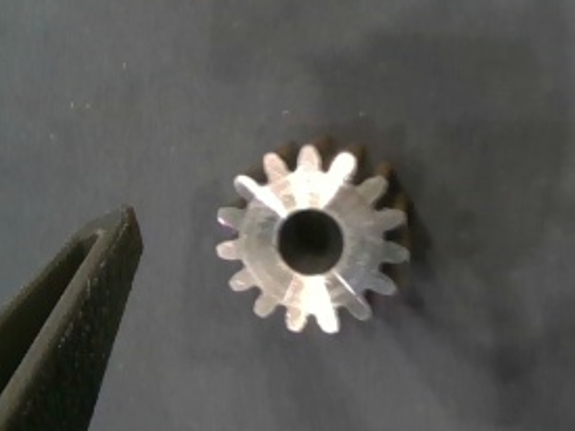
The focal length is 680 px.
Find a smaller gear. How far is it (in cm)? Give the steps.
Position in the image: (314, 239)
Edges: (259, 292), (374, 176)
Size in the image = √((374 - 259)² + (292 - 176)²) = 163 px
Physical size ≈ 3.6 cm
Distance from the camera = focal length · physical size / size in the image = 680 · 3.6 / 163 = 15.0 cm
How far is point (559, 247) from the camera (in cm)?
16.7
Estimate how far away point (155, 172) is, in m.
0.17
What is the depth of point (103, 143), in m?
0.17
